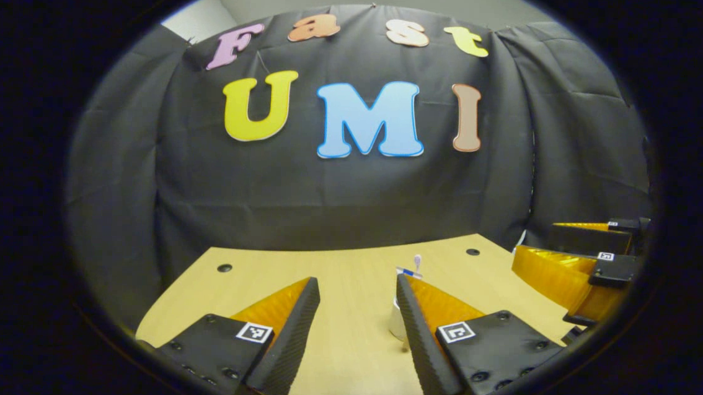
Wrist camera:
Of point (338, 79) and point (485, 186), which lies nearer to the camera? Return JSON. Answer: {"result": "point (338, 79)"}
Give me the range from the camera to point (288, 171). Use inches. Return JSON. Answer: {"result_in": 26.6}
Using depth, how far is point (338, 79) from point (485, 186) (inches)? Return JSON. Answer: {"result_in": 29.8}
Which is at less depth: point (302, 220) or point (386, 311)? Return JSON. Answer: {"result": "point (386, 311)"}
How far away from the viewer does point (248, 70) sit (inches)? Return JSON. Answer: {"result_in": 21.4}
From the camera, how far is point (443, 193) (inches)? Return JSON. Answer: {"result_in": 28.9}
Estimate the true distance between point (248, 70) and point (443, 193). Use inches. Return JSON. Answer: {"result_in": 38.2}
